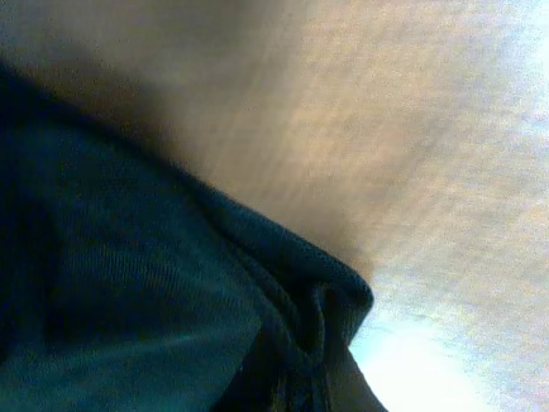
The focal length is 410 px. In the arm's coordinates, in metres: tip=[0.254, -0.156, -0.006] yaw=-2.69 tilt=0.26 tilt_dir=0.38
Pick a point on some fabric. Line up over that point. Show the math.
Fabric: pixel (105, 292)
Where the gripper would land: (315, 282)
Offset right in the image ~ -0.063 m
Offset up in the image ~ -0.011 m
Image right, in the arm's axes = (cos(yaw), sin(yaw)) = (cos(-2.69), sin(-2.69)) = (-0.900, -0.436)
Image up, in the arm's axes = (-sin(yaw), cos(yaw)) = (0.436, -0.900)
Move = offset right * image right + offset up * image up = -0.063 * (-0.900, -0.436) + (-0.011) * (0.436, -0.900) = (0.052, 0.037) m
New position = tip + move = (0.254, -0.156) + (0.052, 0.037) = (0.306, -0.119) m
Distance to move = sqrt(0.052**2 + 0.037**2) = 0.064 m
Lined up to begin with (within 0.02 m)? 0.064 >= 0.02, so no
